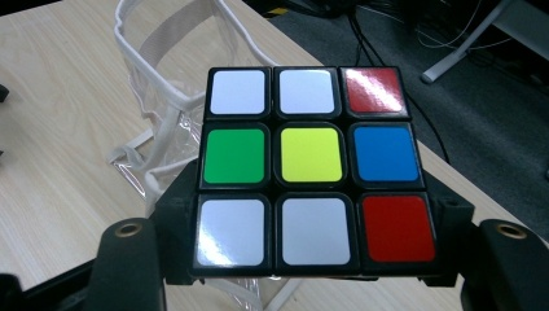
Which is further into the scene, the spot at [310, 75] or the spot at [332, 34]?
the spot at [332, 34]
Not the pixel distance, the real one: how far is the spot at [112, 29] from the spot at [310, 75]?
18 in
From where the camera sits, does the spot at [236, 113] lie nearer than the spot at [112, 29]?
yes
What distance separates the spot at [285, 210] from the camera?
3 in
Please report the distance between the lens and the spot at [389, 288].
12 in
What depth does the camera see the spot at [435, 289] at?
13 in
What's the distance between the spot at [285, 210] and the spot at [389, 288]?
12 in
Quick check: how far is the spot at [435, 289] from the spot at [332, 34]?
62 in
